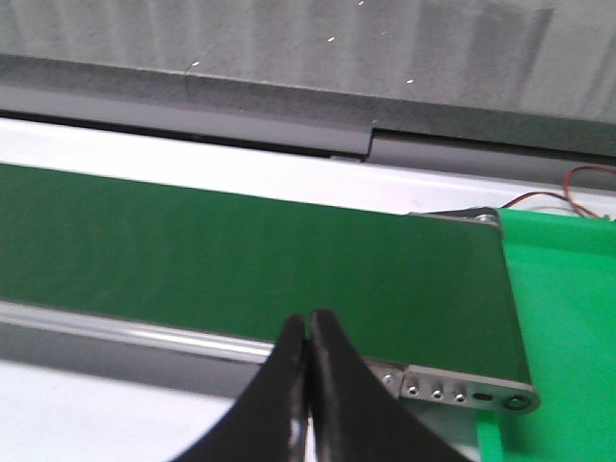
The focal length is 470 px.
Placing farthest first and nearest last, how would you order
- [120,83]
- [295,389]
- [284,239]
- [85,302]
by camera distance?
[120,83]
[284,239]
[85,302]
[295,389]

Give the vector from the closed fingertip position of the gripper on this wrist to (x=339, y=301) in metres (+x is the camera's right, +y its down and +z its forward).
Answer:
(0.021, 0.026, 0.217)

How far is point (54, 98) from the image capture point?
0.608 metres

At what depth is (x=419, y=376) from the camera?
29.3 cm

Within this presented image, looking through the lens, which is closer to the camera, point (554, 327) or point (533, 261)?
point (554, 327)

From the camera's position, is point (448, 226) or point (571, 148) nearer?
point (448, 226)

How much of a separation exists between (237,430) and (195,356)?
268 mm

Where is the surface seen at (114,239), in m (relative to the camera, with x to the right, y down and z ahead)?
(-0.150, 0.015, 0.374)

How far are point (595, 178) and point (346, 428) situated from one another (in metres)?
0.598

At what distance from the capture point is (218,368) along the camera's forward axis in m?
0.326

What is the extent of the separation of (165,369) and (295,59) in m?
0.408

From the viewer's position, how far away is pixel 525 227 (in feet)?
1.553

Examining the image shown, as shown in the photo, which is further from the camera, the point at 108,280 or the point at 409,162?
the point at 409,162

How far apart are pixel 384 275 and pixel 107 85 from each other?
42.1cm

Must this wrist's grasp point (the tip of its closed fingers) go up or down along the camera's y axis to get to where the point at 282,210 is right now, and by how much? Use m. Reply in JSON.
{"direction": "up", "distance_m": 0.040}

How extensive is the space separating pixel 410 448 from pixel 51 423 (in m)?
0.344

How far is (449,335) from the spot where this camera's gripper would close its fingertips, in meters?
0.223

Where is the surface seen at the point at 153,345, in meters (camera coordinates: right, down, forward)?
(-0.102, 0.084, 0.320)

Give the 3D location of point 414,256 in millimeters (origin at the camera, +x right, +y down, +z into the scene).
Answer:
(86, 29, 371)

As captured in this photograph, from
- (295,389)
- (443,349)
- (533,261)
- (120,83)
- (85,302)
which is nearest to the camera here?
(295,389)

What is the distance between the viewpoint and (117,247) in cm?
36.7

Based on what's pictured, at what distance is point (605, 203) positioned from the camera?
0.541m

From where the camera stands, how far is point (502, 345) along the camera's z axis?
309mm

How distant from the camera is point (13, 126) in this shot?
62.9 centimetres

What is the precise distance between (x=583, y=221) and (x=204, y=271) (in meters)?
0.369

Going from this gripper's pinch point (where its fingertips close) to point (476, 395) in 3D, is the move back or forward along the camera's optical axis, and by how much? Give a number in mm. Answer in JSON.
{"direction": "forward", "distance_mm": 175}

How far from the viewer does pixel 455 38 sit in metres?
0.681
